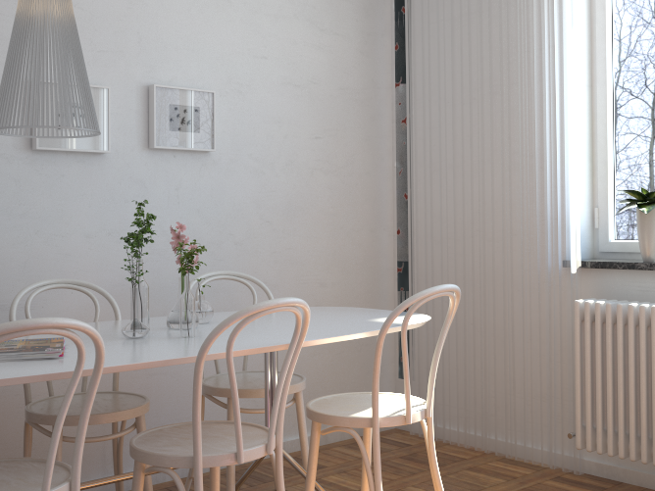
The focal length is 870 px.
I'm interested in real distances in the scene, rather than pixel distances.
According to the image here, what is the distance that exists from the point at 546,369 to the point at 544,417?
0.21 meters

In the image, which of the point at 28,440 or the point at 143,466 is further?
the point at 28,440

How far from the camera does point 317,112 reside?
436 cm

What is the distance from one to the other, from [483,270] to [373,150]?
930mm

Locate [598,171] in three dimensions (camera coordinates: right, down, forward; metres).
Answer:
(1.26, -0.35, 4.00)

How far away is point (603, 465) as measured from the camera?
12.3 feet

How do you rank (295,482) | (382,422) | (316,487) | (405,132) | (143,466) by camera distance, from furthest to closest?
(405,132), (295,482), (316,487), (382,422), (143,466)

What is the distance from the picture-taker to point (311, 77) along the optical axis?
14.2ft

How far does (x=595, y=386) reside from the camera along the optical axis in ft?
11.8

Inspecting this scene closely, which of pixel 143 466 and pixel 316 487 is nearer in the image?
pixel 143 466

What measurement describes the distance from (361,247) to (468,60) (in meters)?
1.11

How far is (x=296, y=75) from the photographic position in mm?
4271

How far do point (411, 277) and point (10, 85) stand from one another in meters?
2.52

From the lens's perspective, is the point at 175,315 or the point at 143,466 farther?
the point at 175,315

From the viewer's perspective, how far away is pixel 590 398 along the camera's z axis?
3.57m

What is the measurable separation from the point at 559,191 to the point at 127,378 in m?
2.03

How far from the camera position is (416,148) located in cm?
446

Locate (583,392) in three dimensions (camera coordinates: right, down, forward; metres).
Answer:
(1.07, 0.61, 3.64)

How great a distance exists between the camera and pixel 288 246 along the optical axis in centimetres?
425

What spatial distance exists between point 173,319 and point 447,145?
1.98m

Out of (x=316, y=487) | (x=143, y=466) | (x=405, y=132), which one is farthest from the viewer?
(x=405, y=132)

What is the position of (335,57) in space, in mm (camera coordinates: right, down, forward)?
(43, -967, 4435)

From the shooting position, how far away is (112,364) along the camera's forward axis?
2148 mm
